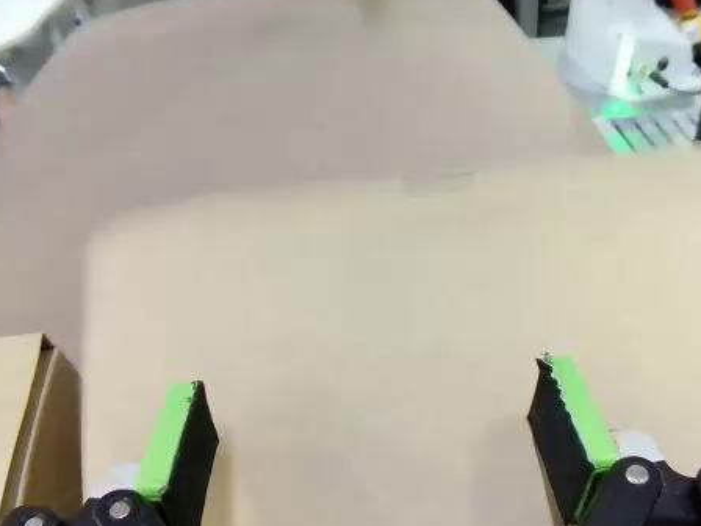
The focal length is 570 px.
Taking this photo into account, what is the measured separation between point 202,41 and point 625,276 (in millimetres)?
585

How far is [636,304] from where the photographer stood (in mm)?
161

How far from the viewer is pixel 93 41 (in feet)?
2.244

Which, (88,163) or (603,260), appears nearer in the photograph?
(603,260)

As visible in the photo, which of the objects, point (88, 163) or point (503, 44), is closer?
point (88, 163)

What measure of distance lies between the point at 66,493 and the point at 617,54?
722 millimetres

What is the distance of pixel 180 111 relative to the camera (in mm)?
504

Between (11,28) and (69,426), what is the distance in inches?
39.99

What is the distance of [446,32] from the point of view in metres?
0.560

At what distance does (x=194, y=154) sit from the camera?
0.449m

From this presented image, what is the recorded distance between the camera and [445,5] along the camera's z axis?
61.2cm

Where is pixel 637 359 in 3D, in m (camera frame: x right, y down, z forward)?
(0.083, 0.029, 0.149)

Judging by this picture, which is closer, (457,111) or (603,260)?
(603,260)

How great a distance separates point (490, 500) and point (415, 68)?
1.476 feet

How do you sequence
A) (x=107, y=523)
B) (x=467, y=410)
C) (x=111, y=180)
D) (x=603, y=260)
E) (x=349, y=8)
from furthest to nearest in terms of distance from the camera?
(x=349, y=8)
(x=111, y=180)
(x=603, y=260)
(x=467, y=410)
(x=107, y=523)

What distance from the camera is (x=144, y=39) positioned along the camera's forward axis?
0.650 meters

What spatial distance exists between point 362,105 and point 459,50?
5.37 inches

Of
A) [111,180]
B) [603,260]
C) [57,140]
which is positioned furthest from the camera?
[57,140]

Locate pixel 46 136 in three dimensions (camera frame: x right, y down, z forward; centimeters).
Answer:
(-31.1, -12.7, 51.3)

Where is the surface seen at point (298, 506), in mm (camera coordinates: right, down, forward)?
(-13, 63, 137)

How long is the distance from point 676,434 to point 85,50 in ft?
2.519

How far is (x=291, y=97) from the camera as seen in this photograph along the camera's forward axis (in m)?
0.493

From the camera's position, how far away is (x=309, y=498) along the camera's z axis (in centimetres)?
13.8
